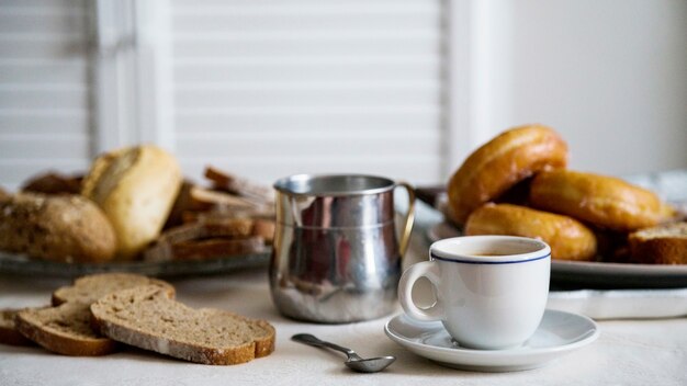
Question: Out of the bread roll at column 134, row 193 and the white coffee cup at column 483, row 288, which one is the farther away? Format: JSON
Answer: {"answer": "bread roll"}

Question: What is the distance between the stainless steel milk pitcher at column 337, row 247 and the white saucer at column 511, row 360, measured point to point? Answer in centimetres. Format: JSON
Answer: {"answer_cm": 15.1}

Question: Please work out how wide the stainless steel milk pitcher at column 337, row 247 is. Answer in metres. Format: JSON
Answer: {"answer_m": 0.093}

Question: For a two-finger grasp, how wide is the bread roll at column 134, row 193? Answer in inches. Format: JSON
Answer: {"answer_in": 2.8}

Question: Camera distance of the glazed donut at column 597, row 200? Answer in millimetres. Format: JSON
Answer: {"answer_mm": 863}

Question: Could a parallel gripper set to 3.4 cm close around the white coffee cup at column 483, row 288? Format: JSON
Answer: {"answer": false}

